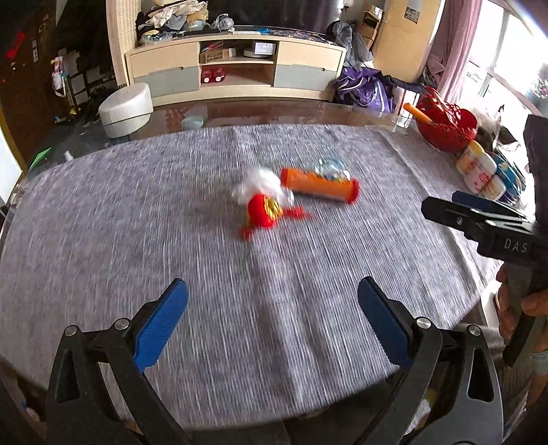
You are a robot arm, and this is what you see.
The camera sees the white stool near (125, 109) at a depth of 74.8 cm.
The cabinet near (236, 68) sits 131.5 cm from the camera.
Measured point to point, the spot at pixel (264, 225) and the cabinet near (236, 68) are 164.8 cm apart.
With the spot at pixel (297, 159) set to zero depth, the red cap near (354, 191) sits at -6.1 cm.
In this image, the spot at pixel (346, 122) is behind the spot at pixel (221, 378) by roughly 26.5 cm.
